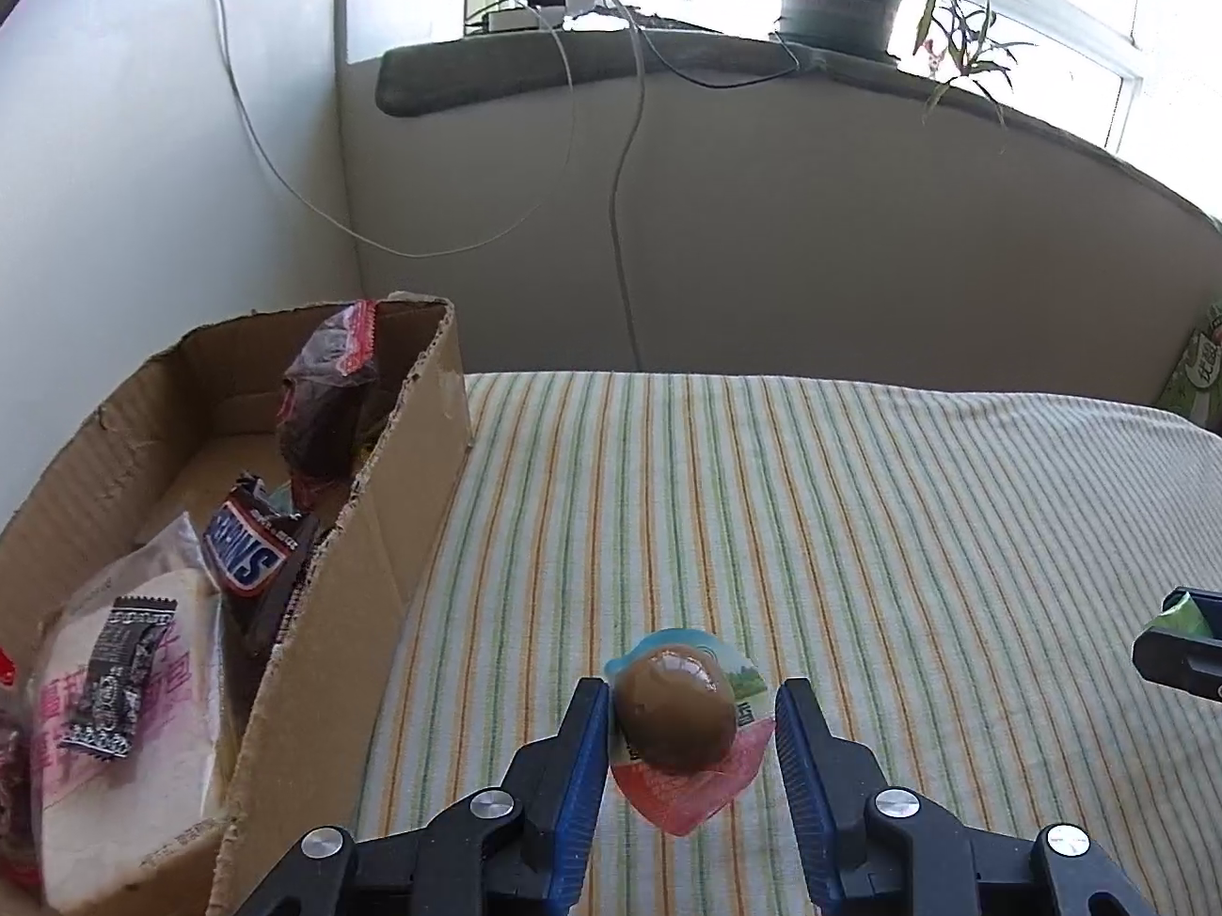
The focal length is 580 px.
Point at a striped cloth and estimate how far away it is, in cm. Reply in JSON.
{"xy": [894, 533], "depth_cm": 21.5}
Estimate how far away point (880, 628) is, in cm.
18.4
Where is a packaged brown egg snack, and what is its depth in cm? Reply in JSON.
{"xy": [677, 706], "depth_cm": 11.0}
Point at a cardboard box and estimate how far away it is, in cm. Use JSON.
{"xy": [348, 579], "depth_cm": 11.8}
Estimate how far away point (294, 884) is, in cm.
5.4
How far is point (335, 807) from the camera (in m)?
0.108
